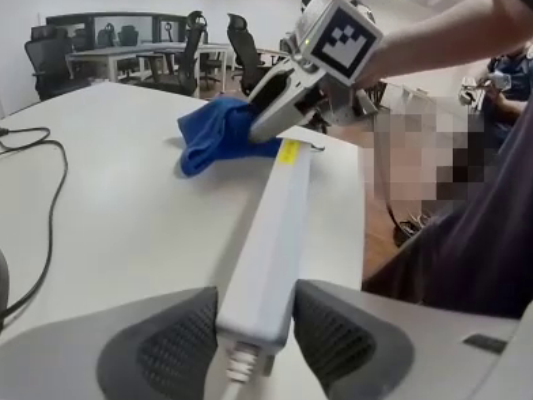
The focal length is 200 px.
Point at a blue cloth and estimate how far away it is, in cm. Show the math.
Location: (214, 129)
Edges: (217, 98), (231, 158)
Size in pixels = √((231 − 217)² + (158 − 98)²) = 62 px
True size ≈ 8.1 cm
Distance from the camera = focal length × true size ÷ size in pixels = 200 × 8.1 ÷ 62 = 26.1 cm
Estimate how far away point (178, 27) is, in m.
3.62
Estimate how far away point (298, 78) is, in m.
0.22
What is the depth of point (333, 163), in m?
0.30
